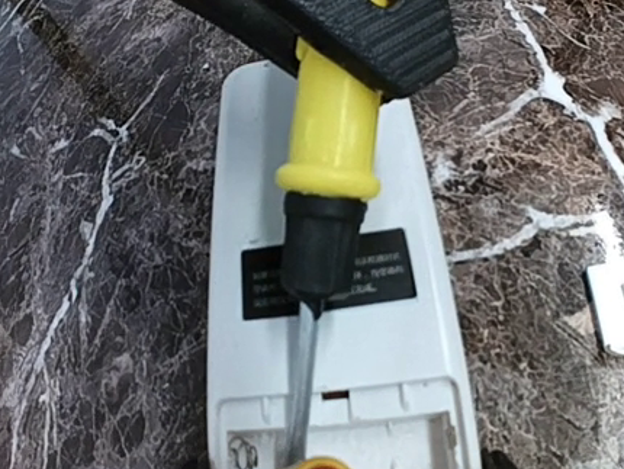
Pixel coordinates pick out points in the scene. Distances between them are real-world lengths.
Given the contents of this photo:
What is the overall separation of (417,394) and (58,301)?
0.184m

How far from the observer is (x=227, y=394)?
0.318ft

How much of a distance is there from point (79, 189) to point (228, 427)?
0.193m

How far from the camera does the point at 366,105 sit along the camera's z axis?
0.084 metres

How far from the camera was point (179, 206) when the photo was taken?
0.217 m

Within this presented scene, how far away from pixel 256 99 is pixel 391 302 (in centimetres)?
6.8

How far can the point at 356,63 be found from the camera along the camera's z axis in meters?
0.077

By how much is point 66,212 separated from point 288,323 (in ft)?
0.614

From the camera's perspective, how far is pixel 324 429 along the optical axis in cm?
9.4

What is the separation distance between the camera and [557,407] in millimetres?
138

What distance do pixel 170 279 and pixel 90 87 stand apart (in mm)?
162

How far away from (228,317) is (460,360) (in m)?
0.049

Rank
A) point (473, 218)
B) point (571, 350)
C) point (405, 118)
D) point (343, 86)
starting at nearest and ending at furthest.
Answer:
point (343, 86) < point (405, 118) < point (571, 350) < point (473, 218)

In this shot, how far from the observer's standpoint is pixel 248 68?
0.140 m

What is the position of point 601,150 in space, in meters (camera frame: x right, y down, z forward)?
(0.115, -0.033, 0.173)

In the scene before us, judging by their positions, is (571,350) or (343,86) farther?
(571,350)

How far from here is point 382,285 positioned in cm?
10.2

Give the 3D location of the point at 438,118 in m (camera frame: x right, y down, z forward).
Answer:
(0.053, -0.049, 0.201)

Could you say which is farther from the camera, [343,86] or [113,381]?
[113,381]

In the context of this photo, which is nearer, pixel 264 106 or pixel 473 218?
pixel 264 106

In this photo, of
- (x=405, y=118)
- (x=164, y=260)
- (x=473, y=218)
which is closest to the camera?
(x=405, y=118)

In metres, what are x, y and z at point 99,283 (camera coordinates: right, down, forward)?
(-0.096, 0.023, 0.210)

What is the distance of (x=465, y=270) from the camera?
16.9cm
